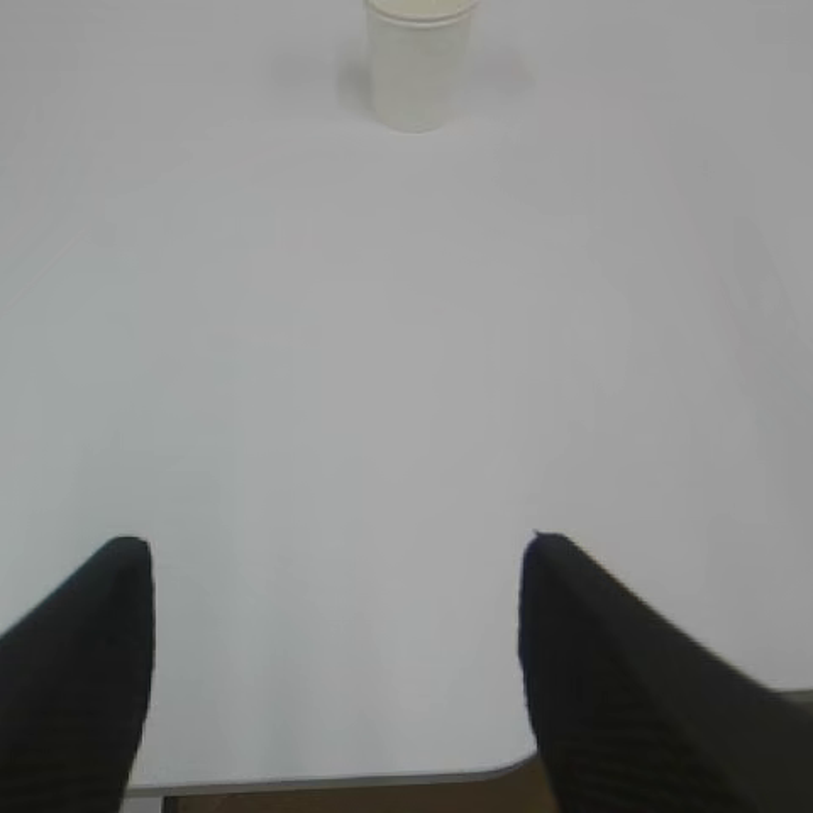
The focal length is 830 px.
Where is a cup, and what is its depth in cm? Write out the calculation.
Pixel: (420, 65)
Opposite edges: (368, 66), (463, 66)
Span in pixels = 463 − 368 = 95 px
Physical span ≈ 6.1 cm
Depth = focal length × physical span / span in pixels = 830 × 6.1 / 95 = 53.3 cm
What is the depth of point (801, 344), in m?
0.434
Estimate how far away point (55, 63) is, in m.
0.605
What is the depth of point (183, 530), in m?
0.370
